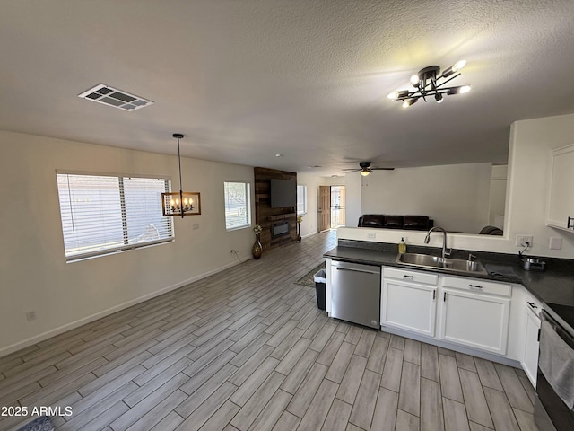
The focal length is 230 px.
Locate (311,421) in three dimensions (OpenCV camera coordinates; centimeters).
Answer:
(19, 157, 175)

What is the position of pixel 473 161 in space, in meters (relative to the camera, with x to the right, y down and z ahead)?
(4.68, -1.36, 5.79)

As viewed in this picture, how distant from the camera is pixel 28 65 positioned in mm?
1271

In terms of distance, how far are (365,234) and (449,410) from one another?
6.38 feet

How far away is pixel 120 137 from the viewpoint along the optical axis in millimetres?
2895

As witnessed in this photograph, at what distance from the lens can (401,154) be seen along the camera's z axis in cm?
465

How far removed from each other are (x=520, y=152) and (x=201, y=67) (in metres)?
3.13

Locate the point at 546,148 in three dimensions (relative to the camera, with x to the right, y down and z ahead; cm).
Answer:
(261, -67, 231)

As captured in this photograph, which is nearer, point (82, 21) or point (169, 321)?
point (82, 21)

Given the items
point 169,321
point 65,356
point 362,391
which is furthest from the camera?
point 169,321

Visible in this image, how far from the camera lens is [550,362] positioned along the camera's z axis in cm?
145

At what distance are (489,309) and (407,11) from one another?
262 centimetres

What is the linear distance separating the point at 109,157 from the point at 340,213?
31.9 feet

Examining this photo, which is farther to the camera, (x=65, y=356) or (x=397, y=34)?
(x=65, y=356)

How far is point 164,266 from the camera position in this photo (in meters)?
4.12

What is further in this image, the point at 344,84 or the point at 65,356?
the point at 65,356

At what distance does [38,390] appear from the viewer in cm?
211

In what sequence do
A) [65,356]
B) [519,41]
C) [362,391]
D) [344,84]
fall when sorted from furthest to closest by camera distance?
[65,356] → [362,391] → [344,84] → [519,41]

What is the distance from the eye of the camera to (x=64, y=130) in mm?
2543

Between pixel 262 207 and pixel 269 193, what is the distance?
50 cm

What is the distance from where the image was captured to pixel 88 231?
322 cm

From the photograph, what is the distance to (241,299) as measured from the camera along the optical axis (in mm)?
3811

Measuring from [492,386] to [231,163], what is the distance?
5.36m
